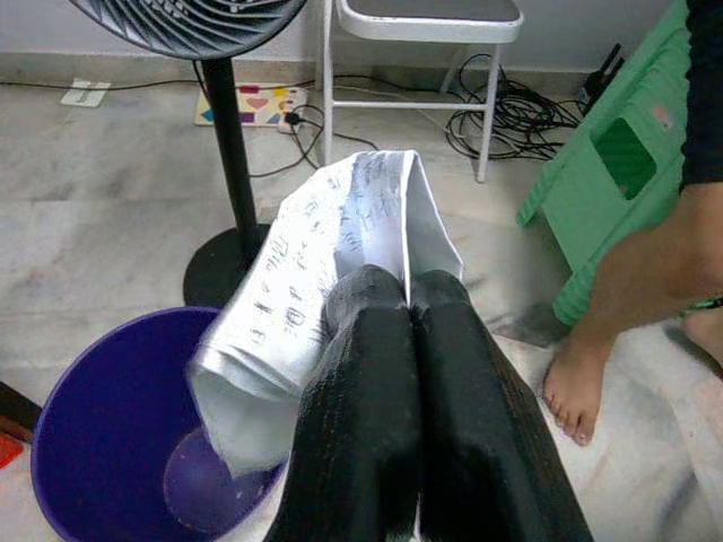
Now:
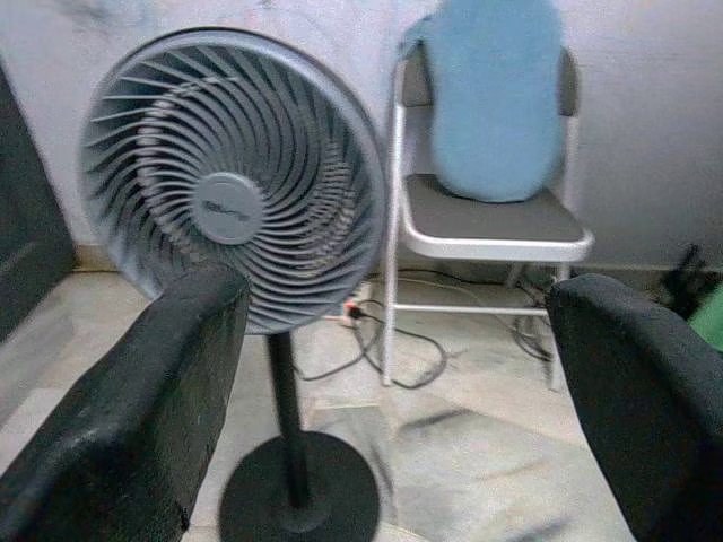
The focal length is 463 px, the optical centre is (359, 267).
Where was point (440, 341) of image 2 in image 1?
[376, 143]
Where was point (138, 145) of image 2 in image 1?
out of view
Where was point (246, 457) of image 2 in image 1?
[200, 249]
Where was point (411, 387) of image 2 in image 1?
hidden
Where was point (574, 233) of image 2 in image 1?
[510, 14]
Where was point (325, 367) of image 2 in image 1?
[269, 168]
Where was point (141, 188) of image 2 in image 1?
out of view
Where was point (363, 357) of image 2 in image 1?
[303, 159]
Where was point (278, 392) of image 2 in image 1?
[226, 163]
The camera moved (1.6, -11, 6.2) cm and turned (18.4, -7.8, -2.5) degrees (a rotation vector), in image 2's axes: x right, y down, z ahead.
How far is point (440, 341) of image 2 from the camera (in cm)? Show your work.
Same point in image 1: (376, 143)
Lens distortion: small
Without the rotation = (376, 143) rotated by (-18.4, 7.8, 2.5) degrees = (441, 296)
Parallax in y = 296 - 341 = -45 px
Pixels from centre = 296 - 267 = 29 px
Depth = (focal length * move down - pixels from centre * move ahead) / parallax = (463 * (-11) - 29 * 6.2) / (-45) = (-5093 - 179.8) / (-45) = -5272.8 / (-45) = 117.2 cm
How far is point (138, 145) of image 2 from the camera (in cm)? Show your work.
Same point in image 1: out of view, so can't triangulate
Estimated depth: about 36.9 cm
